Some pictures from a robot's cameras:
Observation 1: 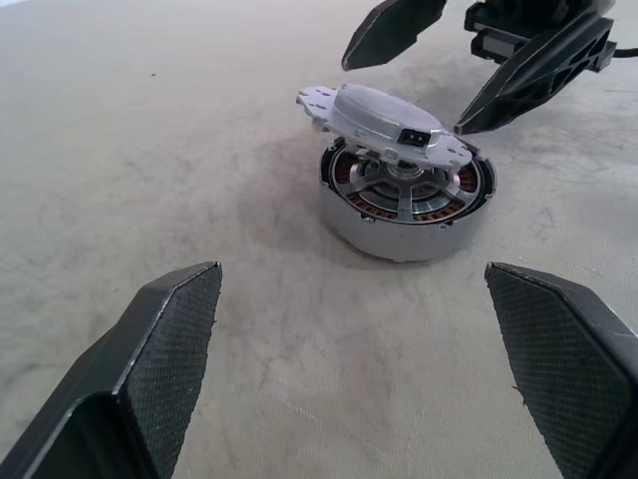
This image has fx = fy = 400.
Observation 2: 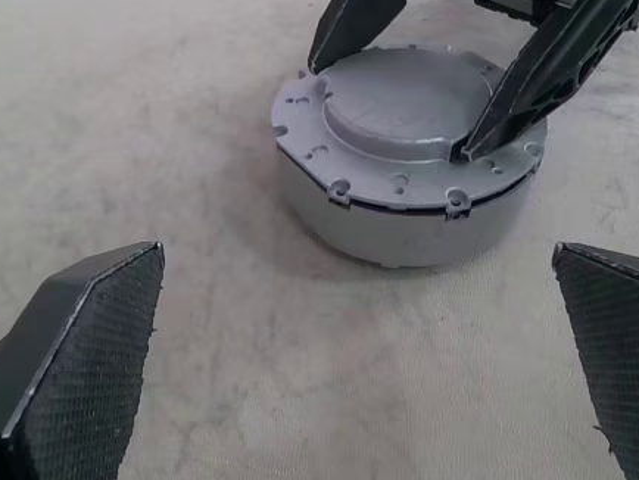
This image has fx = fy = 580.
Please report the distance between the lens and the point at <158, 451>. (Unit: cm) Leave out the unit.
15.0
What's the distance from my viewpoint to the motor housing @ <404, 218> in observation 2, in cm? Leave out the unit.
17.0
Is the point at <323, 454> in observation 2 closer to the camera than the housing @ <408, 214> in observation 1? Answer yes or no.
Yes
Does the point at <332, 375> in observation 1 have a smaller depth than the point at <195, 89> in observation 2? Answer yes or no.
Yes
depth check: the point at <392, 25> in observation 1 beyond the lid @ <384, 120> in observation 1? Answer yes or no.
Yes
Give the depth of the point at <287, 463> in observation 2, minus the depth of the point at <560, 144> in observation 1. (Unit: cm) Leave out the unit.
-11.6
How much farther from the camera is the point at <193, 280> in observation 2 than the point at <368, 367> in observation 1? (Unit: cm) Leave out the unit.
2.8
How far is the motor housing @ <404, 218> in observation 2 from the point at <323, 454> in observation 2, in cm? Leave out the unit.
6.8
